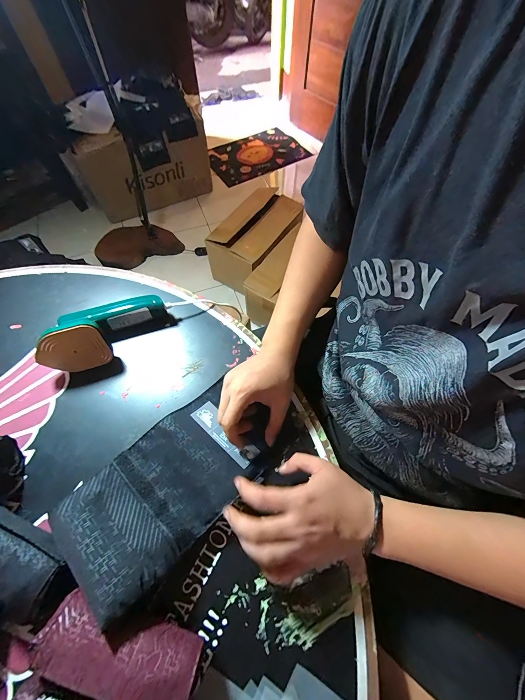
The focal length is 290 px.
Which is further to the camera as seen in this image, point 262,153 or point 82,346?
point 262,153

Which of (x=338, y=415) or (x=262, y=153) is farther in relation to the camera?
(x=262, y=153)

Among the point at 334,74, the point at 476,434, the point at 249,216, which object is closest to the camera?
the point at 476,434

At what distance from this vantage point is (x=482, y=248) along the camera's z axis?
0.185 m

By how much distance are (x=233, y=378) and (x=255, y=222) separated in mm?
873

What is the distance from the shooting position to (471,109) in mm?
167

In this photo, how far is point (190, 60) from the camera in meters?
1.460

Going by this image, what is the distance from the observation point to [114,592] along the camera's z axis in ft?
0.901

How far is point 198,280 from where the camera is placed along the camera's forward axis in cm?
122.4

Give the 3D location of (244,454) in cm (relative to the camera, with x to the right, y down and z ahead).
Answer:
(-2.4, 14.0, 38.4)

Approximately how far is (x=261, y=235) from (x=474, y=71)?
37.00 inches

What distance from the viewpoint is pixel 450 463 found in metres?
0.282

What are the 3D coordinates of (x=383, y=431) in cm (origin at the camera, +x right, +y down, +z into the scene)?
(14.0, 9.4, 33.1)

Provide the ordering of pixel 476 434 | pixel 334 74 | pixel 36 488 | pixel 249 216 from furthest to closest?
pixel 334 74
pixel 249 216
pixel 36 488
pixel 476 434

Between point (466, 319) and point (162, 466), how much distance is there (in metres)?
0.359

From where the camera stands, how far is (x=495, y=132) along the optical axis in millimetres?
162

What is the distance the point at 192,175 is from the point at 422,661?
5.521 feet

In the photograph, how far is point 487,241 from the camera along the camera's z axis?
7.12 inches

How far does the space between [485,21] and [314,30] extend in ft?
6.095

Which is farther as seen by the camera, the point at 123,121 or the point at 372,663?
the point at 123,121

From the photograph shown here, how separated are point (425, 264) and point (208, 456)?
31.6 cm

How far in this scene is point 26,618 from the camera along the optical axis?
31.5cm

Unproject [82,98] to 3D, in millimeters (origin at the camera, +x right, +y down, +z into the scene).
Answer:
(-747, -1044, 1185)
